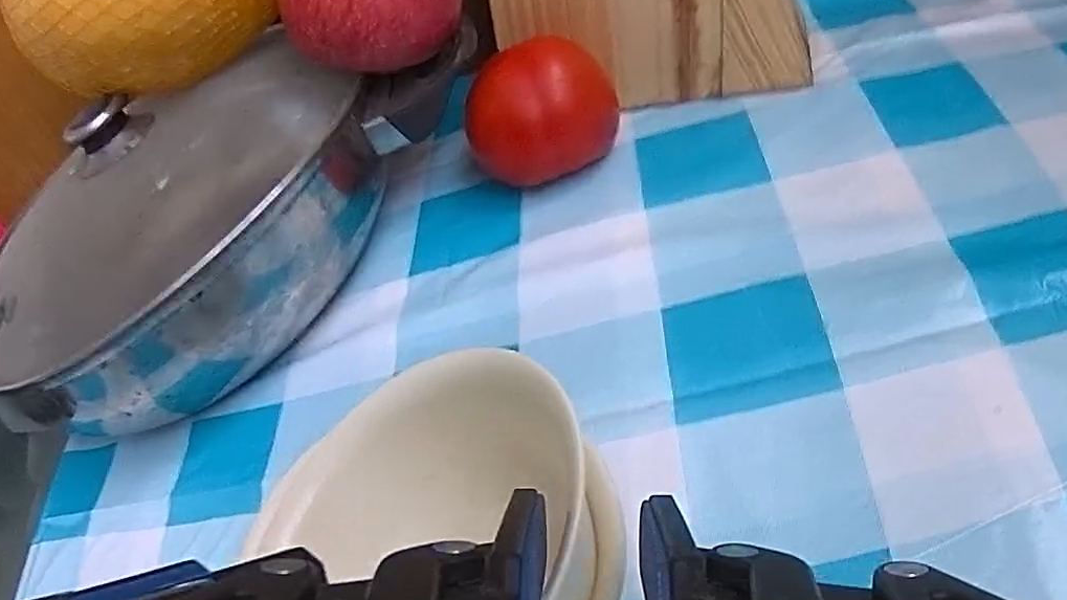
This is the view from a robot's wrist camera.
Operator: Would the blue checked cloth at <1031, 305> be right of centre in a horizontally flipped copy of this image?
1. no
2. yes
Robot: 1
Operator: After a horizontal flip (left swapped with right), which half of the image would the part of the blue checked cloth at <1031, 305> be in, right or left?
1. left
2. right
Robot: 1
